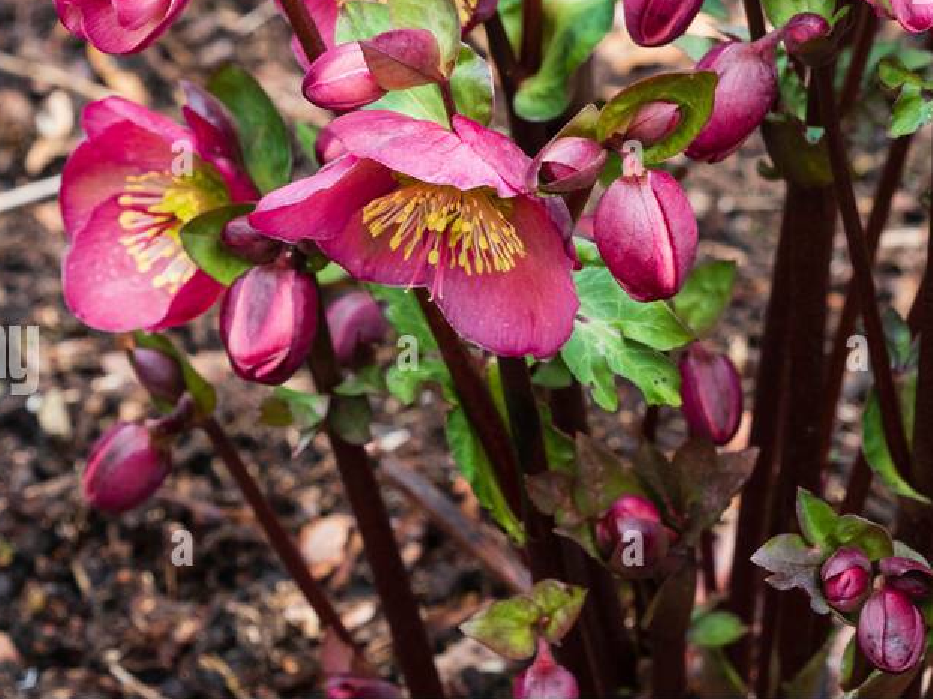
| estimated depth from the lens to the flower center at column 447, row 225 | 0.711m. |
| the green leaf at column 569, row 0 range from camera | 0.797m. |
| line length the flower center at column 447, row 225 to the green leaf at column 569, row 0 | 0.101m. |
